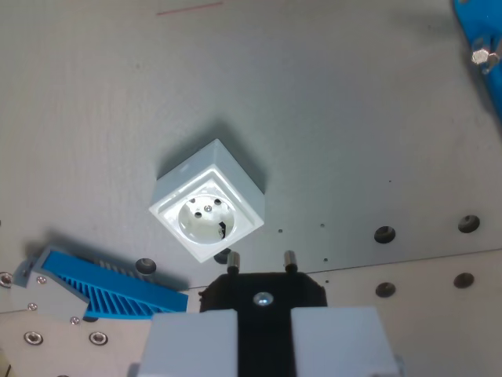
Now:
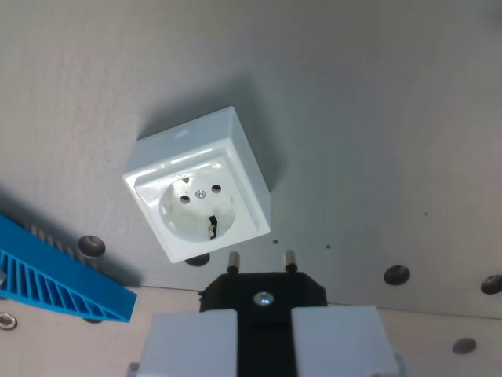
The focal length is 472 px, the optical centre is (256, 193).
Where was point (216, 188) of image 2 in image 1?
[217, 201]
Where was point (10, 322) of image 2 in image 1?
[102, 338]
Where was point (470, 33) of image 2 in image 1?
[374, 40]
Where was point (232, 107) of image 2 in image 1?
[217, 140]
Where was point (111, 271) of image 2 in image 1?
[165, 282]
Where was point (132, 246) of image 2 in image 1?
[175, 259]
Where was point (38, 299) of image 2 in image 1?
[116, 313]
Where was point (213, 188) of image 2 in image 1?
[215, 201]
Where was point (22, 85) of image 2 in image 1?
[68, 162]
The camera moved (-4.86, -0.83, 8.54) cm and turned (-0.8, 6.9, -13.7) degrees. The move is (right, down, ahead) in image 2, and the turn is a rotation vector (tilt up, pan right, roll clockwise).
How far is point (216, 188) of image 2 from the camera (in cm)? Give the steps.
In image 1: (217, 201)
Lens distortion: small
With the camera's turn undone = (217, 201) rotated by (0.8, -6.9, 13.7) degrees = (159, 178)
Shift in x = 159 − 216 = -57 px
Pixels from centre = 159 − 256 = -97 px
Depth = (focal length × move right − pixels from centre × move ahead) / shift = (472 × (-4.86) − (-97) × 8.54) / (-57) = (-2293.92 − (-828.38)) / (-57) = -1465.54 / (-57) = 25.7 cm
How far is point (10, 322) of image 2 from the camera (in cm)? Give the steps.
In image 1: (102, 338)
Lens distortion: small
With the camera's turn undone = (102, 338) rotated by (0.8, -6.9, 13.7) degrees = (6, 289)
Shift in y = 289 − 322 = -33 px
Pixels from centre = 289 − 193 = 96 px
Depth = (focal length × move down − pixels from centre × move ahead) / shift = (472 × (-0.83) − 96 × 8.54) / (-33) = (-391.76 − 819.84) / (-33) = -1211.6 / (-33) = 36.7 cm
